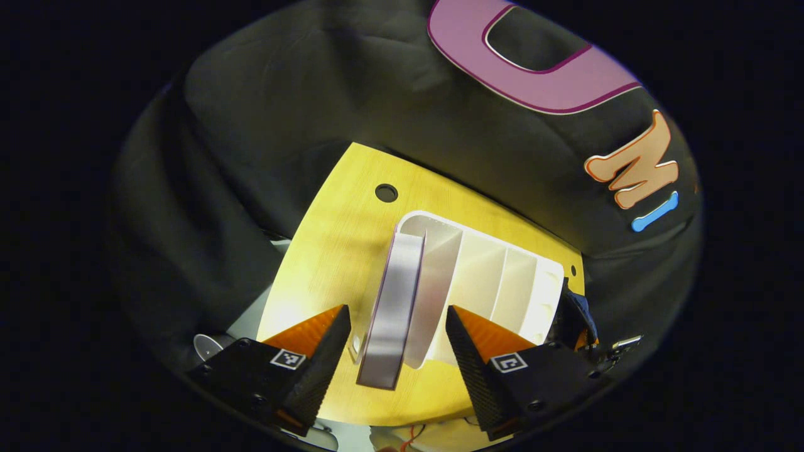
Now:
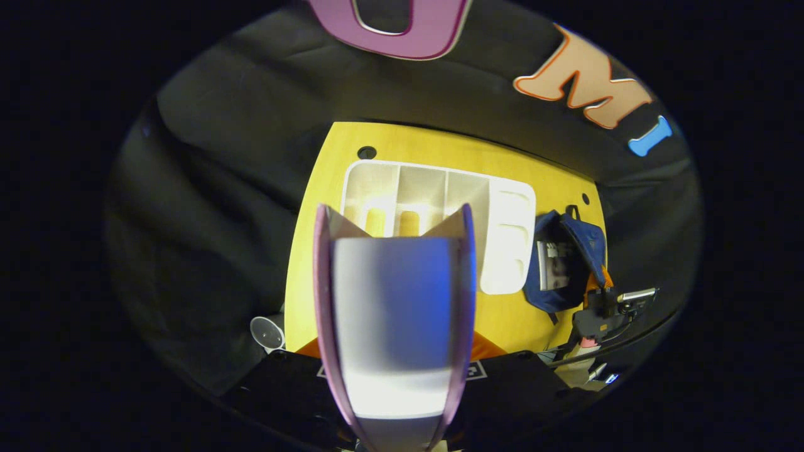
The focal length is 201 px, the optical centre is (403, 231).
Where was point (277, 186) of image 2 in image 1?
[259, 198]
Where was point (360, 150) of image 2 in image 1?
[378, 187]
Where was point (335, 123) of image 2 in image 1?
[354, 143]
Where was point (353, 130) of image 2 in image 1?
[373, 159]
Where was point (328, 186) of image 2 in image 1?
[334, 221]
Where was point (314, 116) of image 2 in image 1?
[339, 127]
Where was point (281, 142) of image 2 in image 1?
[287, 146]
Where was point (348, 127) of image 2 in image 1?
[368, 154]
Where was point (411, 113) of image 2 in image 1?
[452, 160]
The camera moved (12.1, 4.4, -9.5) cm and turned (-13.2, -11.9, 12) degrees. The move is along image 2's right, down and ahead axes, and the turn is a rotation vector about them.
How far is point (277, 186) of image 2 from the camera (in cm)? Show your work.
In image 1: (259, 198)
Lens distortion: too large to triangulate
Estimated depth ~ 61.4 cm
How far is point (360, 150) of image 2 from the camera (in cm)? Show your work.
In image 1: (378, 187)
Lens distortion: too large to triangulate
Estimated depth ~ 52.2 cm
